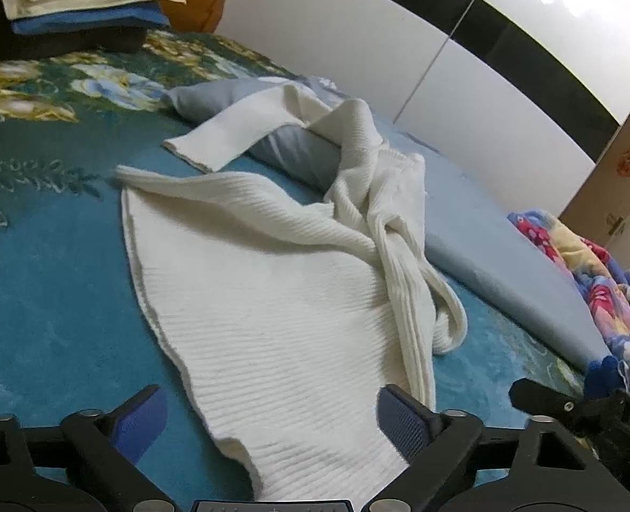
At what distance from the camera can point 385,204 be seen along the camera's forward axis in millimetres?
448

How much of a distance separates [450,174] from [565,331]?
0.687 m

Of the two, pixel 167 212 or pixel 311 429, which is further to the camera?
pixel 167 212

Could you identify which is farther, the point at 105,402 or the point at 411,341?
the point at 411,341

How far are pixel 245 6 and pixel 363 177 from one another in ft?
5.311

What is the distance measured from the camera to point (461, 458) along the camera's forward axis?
73 mm

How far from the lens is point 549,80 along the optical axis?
5.306 ft

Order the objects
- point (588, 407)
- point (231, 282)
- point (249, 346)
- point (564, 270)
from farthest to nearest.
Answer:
point (564, 270), point (231, 282), point (249, 346), point (588, 407)

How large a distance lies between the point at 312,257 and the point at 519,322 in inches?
16.44

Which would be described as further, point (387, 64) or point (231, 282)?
point (387, 64)

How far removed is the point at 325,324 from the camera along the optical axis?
0.967ft

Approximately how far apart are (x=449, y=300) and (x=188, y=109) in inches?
16.27

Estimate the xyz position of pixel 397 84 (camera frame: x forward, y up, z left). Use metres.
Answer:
(1.758, 0.821, -0.403)

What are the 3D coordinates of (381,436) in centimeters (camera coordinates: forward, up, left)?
(23.1, -11.1, -4.4)

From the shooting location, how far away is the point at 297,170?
53.6cm

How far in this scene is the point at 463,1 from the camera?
5.009 feet

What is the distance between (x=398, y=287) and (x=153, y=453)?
0.239 meters

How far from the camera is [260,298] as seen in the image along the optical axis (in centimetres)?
27.9

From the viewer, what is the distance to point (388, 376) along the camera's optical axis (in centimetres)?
27.8

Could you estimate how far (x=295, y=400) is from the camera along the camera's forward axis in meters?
0.220

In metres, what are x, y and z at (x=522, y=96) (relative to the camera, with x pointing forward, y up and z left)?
(1.686, 0.811, -1.039)

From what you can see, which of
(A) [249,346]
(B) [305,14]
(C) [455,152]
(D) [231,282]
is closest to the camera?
(A) [249,346]

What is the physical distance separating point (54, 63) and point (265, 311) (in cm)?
56.0
